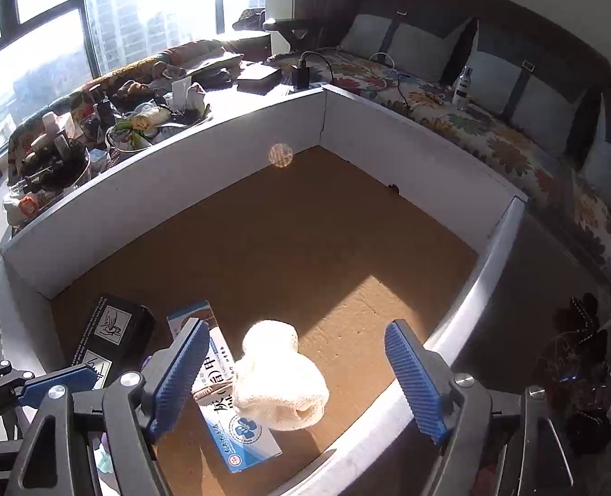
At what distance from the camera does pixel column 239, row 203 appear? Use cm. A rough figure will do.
33 cm
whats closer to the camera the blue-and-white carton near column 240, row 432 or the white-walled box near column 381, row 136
the blue-and-white carton
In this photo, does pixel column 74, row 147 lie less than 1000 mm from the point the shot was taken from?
yes
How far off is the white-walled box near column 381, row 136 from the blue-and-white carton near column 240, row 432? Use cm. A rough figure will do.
35 cm
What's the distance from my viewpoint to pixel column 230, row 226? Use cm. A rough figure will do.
31 cm
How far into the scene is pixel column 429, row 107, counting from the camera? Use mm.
773 mm
